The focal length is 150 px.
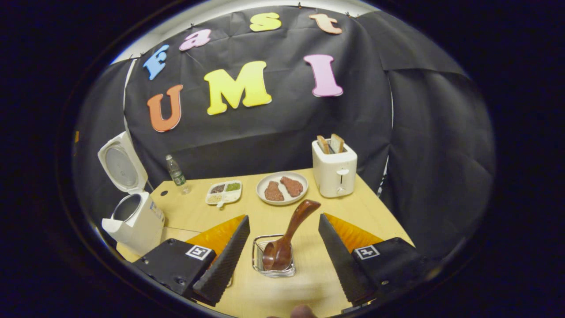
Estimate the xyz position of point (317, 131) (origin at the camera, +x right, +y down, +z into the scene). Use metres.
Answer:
(0.182, -0.182, 0.732)

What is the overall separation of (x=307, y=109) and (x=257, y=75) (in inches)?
13.56

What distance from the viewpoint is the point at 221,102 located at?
64.5 cm

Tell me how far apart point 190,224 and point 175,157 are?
553mm

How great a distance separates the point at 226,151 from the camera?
73.6 centimetres

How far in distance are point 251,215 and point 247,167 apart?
39.4 cm

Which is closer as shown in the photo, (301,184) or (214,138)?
(301,184)

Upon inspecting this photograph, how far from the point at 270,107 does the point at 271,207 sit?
53.4cm

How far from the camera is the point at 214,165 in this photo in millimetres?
758

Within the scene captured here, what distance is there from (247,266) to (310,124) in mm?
730

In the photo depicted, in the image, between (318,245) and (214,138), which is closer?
(318,245)

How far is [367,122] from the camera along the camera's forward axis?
0.723 m

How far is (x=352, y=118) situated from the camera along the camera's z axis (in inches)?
28.07

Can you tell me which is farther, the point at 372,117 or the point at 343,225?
the point at 372,117

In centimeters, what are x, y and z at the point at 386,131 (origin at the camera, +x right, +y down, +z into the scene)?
(68.4, -22.7, 74.8)

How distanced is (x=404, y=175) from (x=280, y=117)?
2.874ft

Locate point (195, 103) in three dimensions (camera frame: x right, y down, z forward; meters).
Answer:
(-0.495, -0.374, 0.621)

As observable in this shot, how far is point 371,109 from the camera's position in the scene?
2.265 feet

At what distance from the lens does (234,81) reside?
0.611 metres

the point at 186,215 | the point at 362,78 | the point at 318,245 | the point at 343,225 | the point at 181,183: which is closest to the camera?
the point at 343,225

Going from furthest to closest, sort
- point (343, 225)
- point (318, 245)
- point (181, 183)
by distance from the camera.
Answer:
point (181, 183) > point (318, 245) > point (343, 225)

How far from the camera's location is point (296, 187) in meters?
0.523

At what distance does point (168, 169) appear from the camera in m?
0.503
